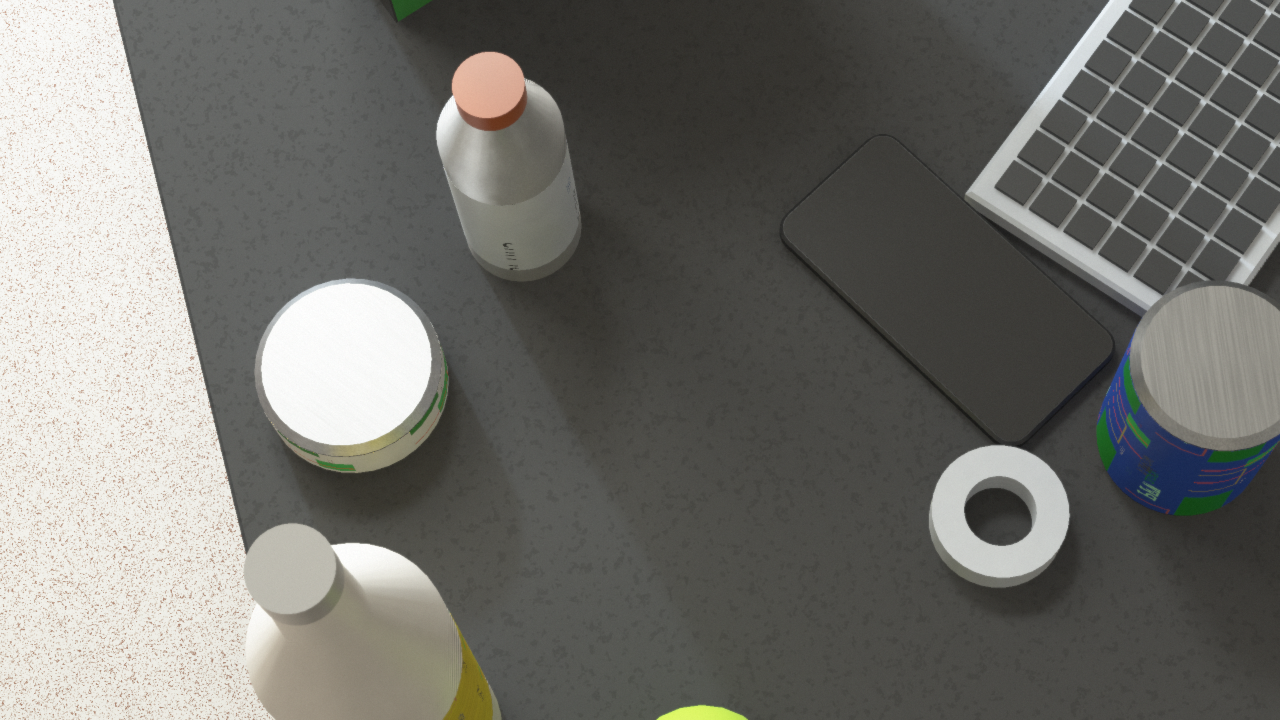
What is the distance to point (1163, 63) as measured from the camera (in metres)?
1.12

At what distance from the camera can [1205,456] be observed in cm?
97.4

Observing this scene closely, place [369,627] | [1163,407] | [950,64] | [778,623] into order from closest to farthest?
[369,627] < [1163,407] < [778,623] < [950,64]

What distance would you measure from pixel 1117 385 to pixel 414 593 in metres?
0.33

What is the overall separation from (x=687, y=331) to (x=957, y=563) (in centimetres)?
16.7

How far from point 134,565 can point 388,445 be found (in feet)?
2.65

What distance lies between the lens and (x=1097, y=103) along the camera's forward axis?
3.649ft

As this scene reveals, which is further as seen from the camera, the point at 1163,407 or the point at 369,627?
the point at 1163,407

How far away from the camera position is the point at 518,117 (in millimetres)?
984

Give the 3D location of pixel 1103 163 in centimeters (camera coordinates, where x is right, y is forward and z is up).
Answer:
(21.5, 110.2, 9.1)

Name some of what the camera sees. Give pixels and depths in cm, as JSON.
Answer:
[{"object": "bottle", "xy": [509, 169], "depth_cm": 100.4}, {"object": "can", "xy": [352, 375], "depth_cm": 106.7}]

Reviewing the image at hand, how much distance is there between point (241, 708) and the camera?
69.77 inches

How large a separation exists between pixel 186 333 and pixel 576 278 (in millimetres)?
825

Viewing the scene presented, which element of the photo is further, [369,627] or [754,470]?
[754,470]

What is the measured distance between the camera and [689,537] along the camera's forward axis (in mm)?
1071

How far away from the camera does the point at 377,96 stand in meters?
1.15

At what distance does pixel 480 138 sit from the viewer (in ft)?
3.26

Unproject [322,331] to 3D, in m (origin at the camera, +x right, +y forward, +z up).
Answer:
(-0.144, 1.074, 0.013)
